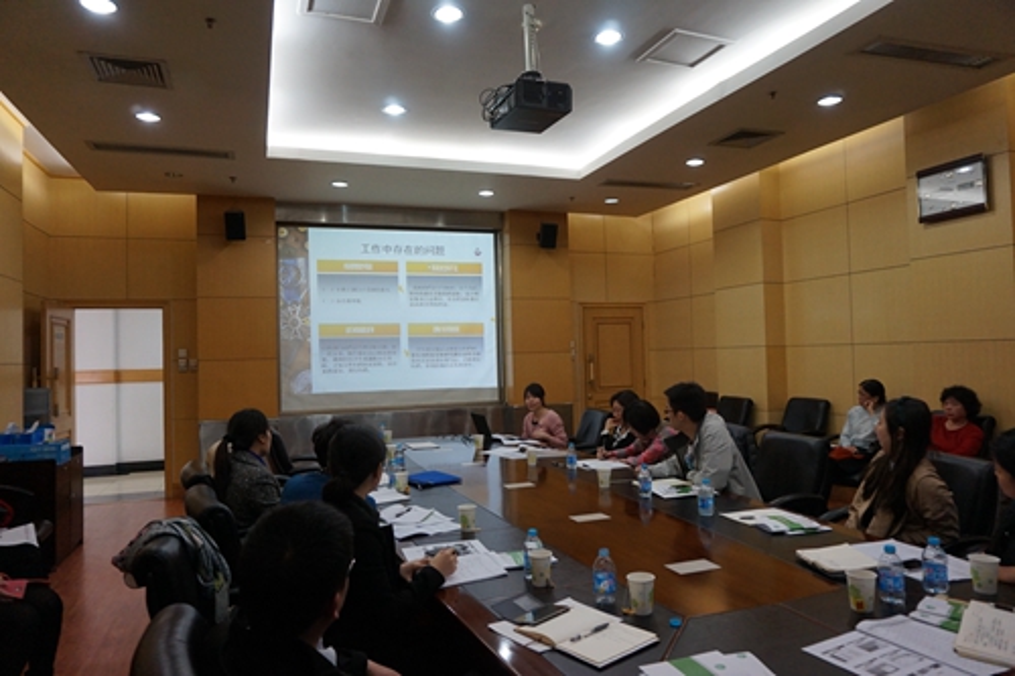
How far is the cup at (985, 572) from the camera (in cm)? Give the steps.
Endpoints: (984, 553), (984, 596)
True span ~ 12.3 cm
Apparent span = 596 - 553 = 43 px
Focal length ~ 680 px
Depth = focal length * true span / apparent span = 680 * 12.3 / 43 = 194.5 cm
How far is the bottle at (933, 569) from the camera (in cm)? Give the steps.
Endpoints: (935, 536), (935, 595)
True span ~ 17.1 cm
Apparent span = 595 - 536 = 59 px
Depth = focal length * true span / apparent span = 680 * 17.1 / 59 = 197.1 cm
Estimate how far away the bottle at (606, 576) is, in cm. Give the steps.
Endpoints: (603, 547), (605, 606)
True span ~ 17.1 cm
Apparent span = sqrt((605 - 603)**2 + (606 - 547)**2) = 59 px
Depth = focal length * true span / apparent span = 680 * 17.1 / 59 = 197.1 cm
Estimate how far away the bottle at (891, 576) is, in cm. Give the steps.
Endpoints: (889, 543), (892, 608)
True span ~ 18.3 cm
Apparent span = sqrt((892 - 889)**2 + (608 - 543)**2) = 65 px
Depth = focal length * true span / apparent span = 680 * 18.3 / 65 = 191.4 cm
